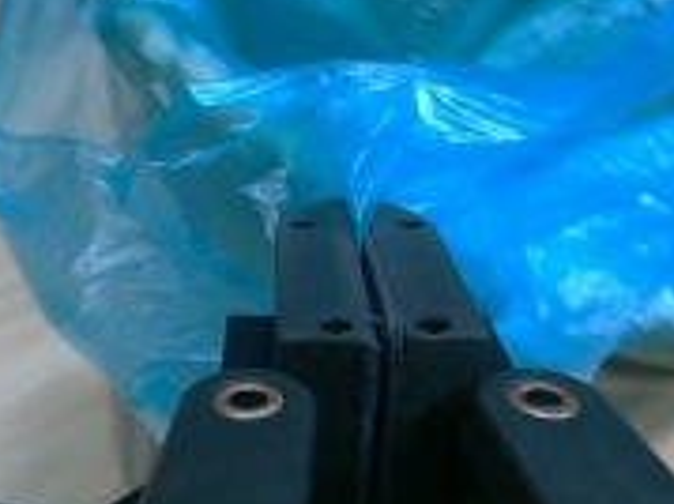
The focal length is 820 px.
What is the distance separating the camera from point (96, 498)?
0.283 m

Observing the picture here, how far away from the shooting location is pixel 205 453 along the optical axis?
6.5cm

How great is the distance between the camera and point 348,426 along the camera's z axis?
0.081 metres

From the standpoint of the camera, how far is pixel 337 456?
0.082 meters

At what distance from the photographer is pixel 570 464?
6.7 centimetres

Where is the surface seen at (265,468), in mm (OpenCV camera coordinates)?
(-6, 17, 64)

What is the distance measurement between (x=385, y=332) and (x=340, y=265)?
0.013 metres

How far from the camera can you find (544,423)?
0.072 m

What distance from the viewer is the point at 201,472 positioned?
6.3 cm

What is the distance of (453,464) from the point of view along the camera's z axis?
8.4cm

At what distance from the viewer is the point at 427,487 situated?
8.5 centimetres

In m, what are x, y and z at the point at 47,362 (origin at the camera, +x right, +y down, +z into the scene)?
(-0.114, 0.044, 0.313)

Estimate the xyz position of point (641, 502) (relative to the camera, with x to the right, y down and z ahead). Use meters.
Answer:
(0.022, 0.019, 0.062)
